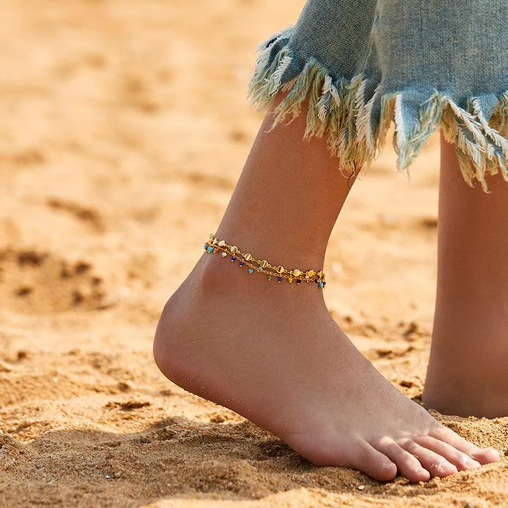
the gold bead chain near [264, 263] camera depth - 29.5 inches
